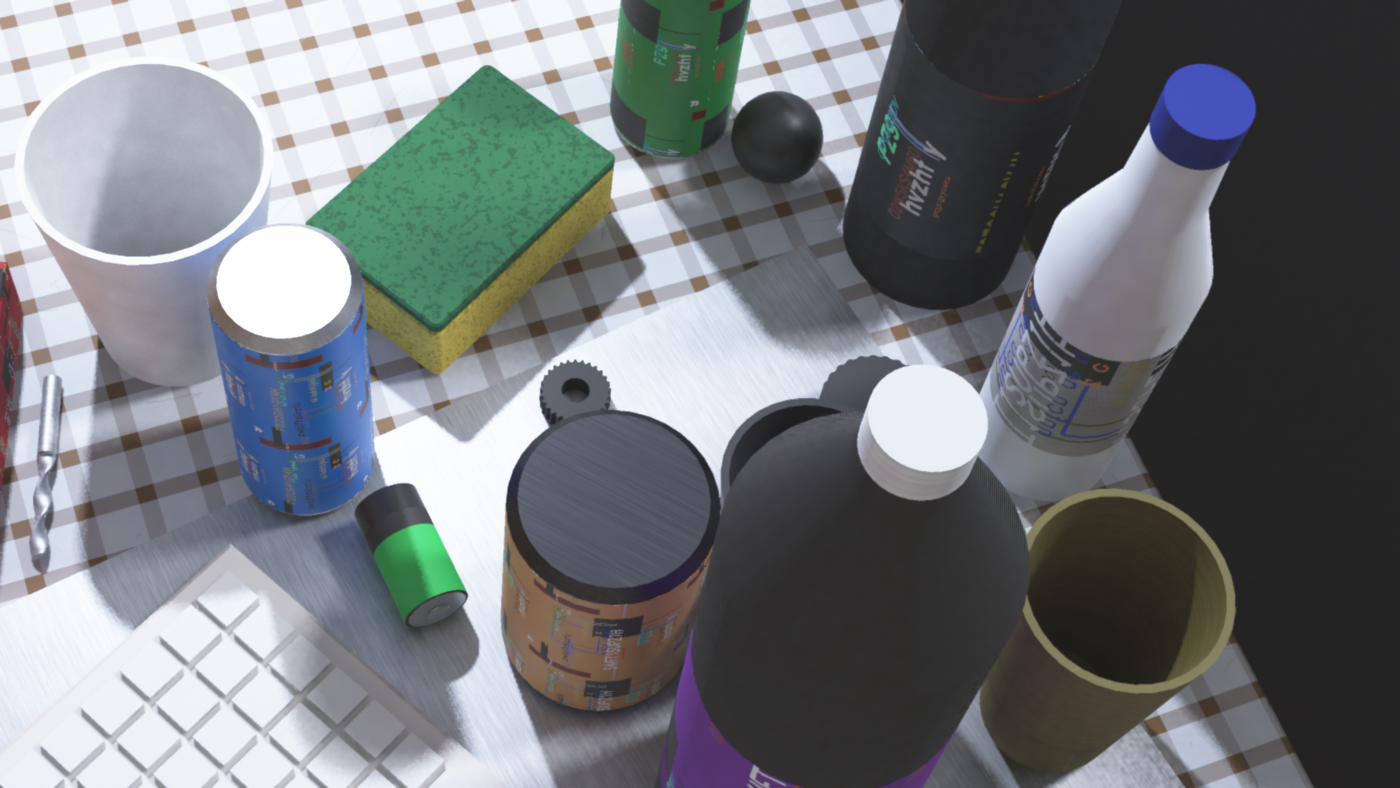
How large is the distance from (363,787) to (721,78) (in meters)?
0.33

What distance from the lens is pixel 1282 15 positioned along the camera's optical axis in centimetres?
115.5

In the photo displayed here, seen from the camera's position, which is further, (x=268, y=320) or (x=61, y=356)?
(x=61, y=356)

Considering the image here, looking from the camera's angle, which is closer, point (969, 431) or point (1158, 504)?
point (969, 431)

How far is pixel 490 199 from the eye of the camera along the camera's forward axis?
0.87 meters

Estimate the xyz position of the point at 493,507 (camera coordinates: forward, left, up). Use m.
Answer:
(0.851, 0.082, -0.045)

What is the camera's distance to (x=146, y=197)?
0.86 meters

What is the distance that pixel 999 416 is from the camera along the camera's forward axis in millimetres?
850

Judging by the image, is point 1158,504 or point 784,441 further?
point 1158,504

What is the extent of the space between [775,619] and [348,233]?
1.142ft

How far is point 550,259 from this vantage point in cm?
89.9

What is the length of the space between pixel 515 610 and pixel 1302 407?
635mm

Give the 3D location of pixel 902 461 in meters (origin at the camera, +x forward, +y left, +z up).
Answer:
(0.524, -0.049, -0.016)

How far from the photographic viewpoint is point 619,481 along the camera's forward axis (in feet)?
2.42

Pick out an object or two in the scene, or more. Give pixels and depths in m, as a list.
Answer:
- ball [777,137]: 0.908 m

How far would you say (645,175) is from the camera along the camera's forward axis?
3.071 ft

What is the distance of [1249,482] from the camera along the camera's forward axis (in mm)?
1331

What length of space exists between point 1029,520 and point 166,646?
1.122 ft
